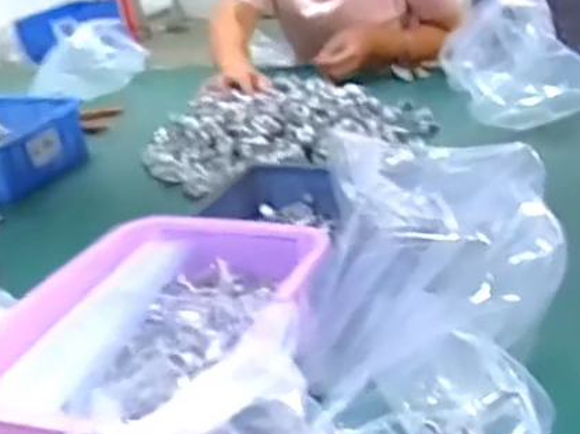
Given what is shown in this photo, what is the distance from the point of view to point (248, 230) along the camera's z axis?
29.92 inches

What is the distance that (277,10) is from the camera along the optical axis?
57.57 inches

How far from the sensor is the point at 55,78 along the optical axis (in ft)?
4.690

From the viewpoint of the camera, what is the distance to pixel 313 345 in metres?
0.627

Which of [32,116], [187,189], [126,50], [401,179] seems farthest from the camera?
[126,50]

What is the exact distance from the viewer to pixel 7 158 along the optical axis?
1089 mm

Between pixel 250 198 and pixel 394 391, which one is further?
pixel 250 198

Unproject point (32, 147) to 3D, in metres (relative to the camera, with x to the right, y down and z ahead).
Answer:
(-0.343, -0.093, 1.125)

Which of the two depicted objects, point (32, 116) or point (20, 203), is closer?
point (20, 203)

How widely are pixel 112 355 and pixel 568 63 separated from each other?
730 mm

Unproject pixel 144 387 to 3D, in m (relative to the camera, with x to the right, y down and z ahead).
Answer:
(-0.114, 0.136, 0.637)

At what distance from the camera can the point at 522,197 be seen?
57.1cm

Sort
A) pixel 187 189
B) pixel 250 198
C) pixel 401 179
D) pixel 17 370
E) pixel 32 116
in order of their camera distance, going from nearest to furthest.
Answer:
pixel 401 179
pixel 17 370
pixel 250 198
pixel 187 189
pixel 32 116

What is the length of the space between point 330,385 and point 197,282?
0.189m

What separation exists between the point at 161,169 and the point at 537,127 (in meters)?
0.510

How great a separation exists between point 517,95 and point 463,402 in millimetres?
654

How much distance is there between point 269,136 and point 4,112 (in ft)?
1.505

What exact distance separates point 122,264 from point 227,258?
95mm

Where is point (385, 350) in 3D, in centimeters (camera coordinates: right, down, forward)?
(7.3, 10.3, 59.4)

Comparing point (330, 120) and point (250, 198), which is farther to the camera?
point (330, 120)

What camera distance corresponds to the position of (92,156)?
4.053 ft

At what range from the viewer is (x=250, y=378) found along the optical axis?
496mm

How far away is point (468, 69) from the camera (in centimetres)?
113.7
